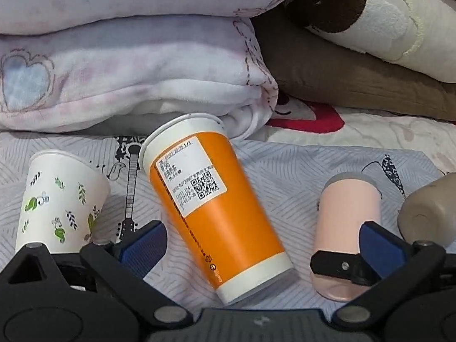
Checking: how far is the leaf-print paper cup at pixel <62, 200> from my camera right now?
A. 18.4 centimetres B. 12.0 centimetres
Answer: A. 18.4 centimetres
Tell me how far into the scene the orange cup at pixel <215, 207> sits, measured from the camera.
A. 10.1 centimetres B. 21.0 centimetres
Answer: B. 21.0 centimetres
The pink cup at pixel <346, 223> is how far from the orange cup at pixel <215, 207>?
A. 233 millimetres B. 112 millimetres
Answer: B. 112 millimetres
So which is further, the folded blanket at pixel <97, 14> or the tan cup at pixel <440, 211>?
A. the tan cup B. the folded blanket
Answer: A. the tan cup
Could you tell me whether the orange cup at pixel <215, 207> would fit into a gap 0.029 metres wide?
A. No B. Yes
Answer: A. No
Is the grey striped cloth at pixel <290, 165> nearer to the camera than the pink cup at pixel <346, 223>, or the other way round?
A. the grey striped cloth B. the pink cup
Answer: B. the pink cup
